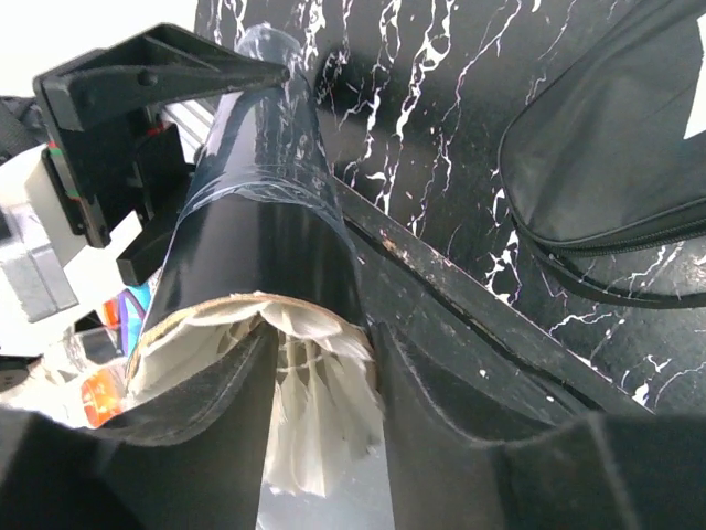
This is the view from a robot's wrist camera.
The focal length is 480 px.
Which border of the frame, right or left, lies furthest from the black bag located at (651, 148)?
Left.
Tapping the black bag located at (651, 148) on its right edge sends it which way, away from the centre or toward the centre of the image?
Toward the centre.
